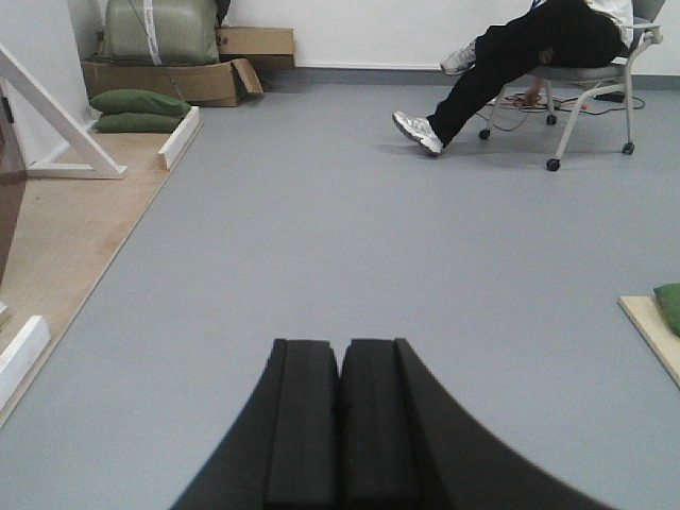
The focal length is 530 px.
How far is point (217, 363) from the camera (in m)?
1.375
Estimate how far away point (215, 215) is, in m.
2.052
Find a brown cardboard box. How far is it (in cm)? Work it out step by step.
Pixel: (268, 48)
Endpoints: (255, 28), (255, 68)
Span in the image = 68 - 28 = 40 px
Physical span: about 23.7 cm
Depth = focal length * physical span / span in the image = 530 * 23.7 / 40 = 314.0 cm
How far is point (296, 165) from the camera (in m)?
2.472
